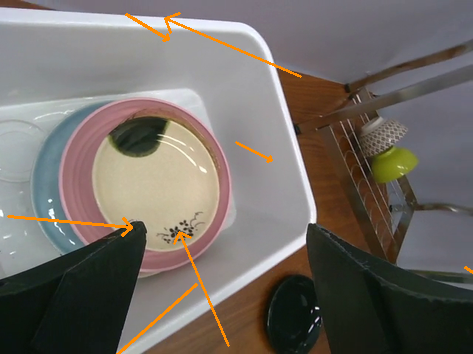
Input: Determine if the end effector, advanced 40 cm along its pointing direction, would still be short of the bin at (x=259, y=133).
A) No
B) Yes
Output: A)
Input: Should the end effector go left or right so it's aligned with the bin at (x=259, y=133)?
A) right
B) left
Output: A)
